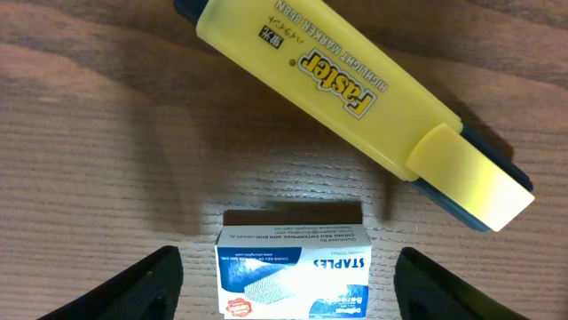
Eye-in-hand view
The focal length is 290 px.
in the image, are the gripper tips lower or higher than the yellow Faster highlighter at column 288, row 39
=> lower
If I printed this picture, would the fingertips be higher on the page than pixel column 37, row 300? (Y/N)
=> Y
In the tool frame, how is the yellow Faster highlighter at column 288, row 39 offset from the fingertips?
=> right 0.2 cm / up 6.8 cm / forward 0.8 cm
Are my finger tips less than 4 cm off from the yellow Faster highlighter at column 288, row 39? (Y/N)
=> N
